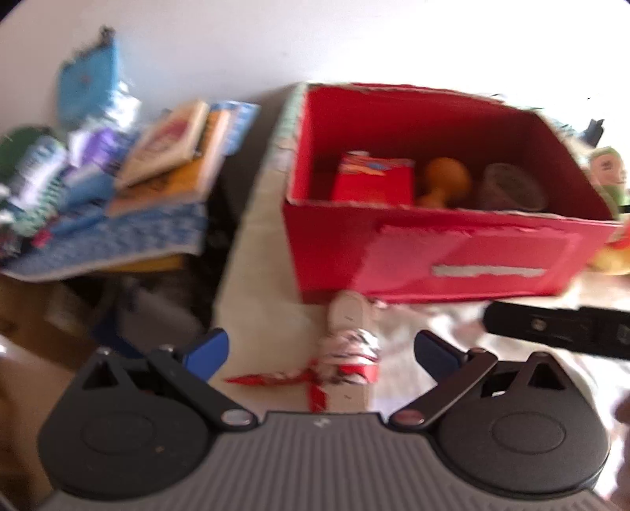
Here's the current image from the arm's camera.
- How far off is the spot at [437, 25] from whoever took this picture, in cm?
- roughly 43.7 cm
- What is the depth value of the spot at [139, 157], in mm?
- roughly 407 mm
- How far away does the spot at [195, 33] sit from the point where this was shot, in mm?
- roughly 455 mm
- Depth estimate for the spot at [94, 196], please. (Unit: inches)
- roughly 15.2 in
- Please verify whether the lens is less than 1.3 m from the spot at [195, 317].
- yep
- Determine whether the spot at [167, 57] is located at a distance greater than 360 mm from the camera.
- yep
